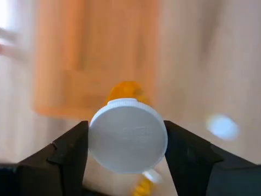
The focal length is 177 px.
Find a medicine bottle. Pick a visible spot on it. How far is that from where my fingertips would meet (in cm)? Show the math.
Where the fingertips would meet: pixel (127, 130), depth ≈ 11.0 cm
Medicine bottle: pixel (127, 136), depth ≈ 9.1 cm
Ahead = object depth − fingertip depth = 9.1 − 11.0 = -1.9 cm
Right of the fingertips ≈ -0.2 cm
Down from the fingertips ≈ 0.0 cm
Distance = √(ahead² + right² + down²) = √((-1.9)² + (-0.2)² + 0.0²) = 1.9 cm
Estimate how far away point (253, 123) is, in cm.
26.2
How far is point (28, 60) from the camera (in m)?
0.352
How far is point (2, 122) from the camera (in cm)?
37.5
